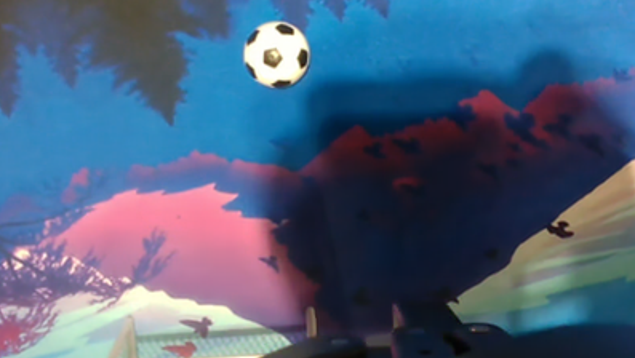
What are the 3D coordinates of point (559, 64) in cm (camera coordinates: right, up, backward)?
(13.8, 6.5, -41.5)

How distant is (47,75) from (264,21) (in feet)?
0.413

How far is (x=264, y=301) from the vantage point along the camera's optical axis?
1.464 ft

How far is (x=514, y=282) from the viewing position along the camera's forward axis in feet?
1.480

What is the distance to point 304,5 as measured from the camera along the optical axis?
0.398 metres

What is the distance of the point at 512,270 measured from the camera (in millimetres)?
449

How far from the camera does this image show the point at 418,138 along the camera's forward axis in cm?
42.2

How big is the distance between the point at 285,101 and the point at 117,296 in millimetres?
158

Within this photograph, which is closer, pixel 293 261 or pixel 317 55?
pixel 317 55

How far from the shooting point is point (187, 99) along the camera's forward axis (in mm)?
409

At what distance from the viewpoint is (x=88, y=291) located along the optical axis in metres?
0.438

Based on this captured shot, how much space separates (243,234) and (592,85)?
0.724 feet

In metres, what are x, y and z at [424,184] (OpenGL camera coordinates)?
(0.063, -0.003, -0.430)

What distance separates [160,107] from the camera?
1.343 ft

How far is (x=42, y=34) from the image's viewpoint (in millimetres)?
395

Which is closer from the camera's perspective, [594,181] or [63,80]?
[63,80]

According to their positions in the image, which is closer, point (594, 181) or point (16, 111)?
point (16, 111)

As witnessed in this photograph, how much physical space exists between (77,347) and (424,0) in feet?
0.965

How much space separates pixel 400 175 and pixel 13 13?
236 millimetres

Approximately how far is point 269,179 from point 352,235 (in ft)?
0.200

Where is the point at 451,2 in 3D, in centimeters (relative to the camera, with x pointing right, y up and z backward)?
(7.5, 9.9, -40.2)
